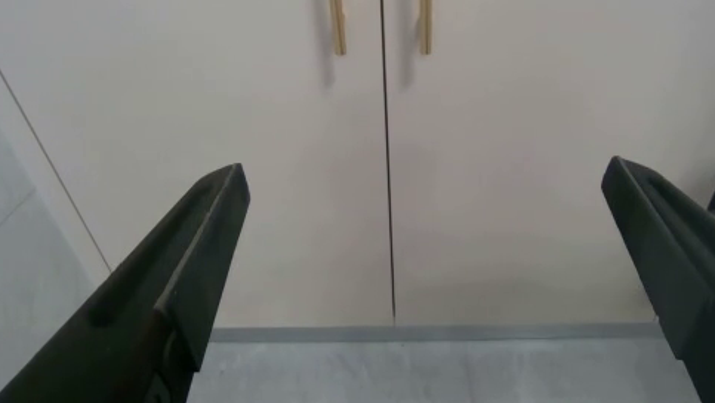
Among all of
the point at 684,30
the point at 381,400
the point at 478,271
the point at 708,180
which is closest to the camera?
the point at 684,30

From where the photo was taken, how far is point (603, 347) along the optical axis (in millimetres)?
803

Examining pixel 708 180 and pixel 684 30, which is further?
pixel 708 180

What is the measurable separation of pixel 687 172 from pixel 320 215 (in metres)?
0.46

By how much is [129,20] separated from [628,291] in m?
0.73

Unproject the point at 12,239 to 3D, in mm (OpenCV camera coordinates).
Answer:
(-410, 45, 590)

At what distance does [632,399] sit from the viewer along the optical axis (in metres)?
0.73

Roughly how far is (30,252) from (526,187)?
0.62 m

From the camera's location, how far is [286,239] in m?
0.66

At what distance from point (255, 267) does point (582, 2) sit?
52.3cm

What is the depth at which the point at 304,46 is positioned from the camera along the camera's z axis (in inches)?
19.26

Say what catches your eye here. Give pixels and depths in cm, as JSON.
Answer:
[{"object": "cabinet doors", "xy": [514, 148], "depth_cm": 54.8}]

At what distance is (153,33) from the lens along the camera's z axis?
19.30 inches

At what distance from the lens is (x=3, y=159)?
1.893 feet

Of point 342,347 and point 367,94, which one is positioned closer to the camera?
point 367,94

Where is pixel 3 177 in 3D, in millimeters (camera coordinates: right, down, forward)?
(-411, -28, 577)

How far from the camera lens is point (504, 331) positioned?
81.7 centimetres

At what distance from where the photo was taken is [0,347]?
572 mm
